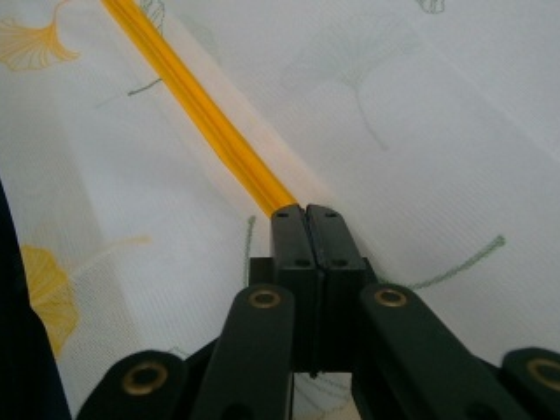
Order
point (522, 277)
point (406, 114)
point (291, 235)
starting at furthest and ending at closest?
point (406, 114), point (522, 277), point (291, 235)

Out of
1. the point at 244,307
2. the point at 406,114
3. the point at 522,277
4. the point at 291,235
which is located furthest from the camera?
the point at 406,114

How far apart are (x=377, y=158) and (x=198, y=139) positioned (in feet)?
0.226

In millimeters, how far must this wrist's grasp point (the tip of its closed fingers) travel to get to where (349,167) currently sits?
40

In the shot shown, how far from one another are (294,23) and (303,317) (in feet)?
0.433

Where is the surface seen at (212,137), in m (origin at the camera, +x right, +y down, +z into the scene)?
(-0.027, -0.029, 0.149)

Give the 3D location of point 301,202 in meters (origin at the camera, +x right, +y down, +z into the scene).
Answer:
(0.007, -0.003, 0.124)

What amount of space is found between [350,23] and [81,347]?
0.159 metres

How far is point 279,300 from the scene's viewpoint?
0.070 m

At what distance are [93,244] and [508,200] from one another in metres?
0.143

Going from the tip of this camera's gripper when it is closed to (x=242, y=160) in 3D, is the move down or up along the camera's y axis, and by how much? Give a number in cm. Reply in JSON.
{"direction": "up", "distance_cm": 2.7}

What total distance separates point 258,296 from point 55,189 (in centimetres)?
11.5

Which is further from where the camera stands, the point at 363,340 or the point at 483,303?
the point at 483,303

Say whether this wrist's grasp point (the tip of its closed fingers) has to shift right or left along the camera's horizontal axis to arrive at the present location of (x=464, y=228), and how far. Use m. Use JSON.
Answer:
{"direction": "right", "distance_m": 0.053}

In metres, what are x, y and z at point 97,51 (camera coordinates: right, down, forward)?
(-0.083, -0.072, 0.170)

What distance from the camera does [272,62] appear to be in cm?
15.8

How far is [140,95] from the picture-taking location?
6.27 inches

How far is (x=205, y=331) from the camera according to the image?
0.104 metres

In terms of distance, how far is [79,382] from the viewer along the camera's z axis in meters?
0.108

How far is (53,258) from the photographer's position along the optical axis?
13.7 centimetres

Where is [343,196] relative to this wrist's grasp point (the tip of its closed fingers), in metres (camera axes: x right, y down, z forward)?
(0.017, -0.013, 0.024)

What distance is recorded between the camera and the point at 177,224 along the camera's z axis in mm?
136

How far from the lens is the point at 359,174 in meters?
0.136

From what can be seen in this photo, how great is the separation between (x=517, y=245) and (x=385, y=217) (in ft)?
0.132

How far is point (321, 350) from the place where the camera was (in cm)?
8.0

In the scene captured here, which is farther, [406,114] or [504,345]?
[406,114]

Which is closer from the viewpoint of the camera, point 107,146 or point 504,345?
point 504,345
